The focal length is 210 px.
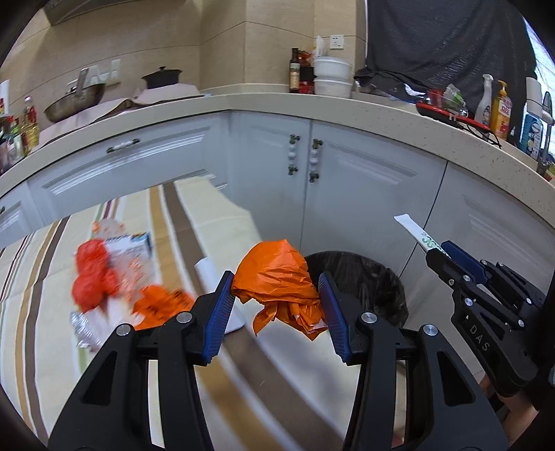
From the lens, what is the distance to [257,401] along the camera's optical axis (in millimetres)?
119

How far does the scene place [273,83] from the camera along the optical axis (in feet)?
2.81

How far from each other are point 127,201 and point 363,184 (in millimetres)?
527

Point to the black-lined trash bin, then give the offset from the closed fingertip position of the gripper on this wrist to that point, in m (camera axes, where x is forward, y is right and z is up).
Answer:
(368, 281), offset (0.351, 0.220, -0.106)

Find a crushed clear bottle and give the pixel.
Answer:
[83,328]

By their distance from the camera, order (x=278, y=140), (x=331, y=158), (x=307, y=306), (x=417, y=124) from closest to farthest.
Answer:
(x=307, y=306) < (x=417, y=124) < (x=331, y=158) < (x=278, y=140)

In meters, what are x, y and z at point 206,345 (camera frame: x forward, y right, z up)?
(0.067, -0.027, -0.045)

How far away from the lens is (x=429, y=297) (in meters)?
0.42

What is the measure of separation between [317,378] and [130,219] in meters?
0.36

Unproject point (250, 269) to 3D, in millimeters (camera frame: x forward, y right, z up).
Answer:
(117, -15, -25)

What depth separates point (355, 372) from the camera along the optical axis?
13.7 cm

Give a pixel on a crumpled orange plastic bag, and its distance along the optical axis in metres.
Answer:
(278,278), 0.112 metres

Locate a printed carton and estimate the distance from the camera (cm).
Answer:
(134,250), 22.0 cm

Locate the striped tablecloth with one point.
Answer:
(42, 278)

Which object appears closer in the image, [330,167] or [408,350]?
[408,350]

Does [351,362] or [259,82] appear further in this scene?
[259,82]

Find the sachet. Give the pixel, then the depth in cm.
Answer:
[415,231], 17.3 cm

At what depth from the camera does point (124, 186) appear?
0.57 metres

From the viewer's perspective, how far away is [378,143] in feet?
1.28

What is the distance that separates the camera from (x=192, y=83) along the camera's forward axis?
1.01m

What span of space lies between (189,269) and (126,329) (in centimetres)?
17.2

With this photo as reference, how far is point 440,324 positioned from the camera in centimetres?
40.4

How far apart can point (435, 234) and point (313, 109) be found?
39.3 cm
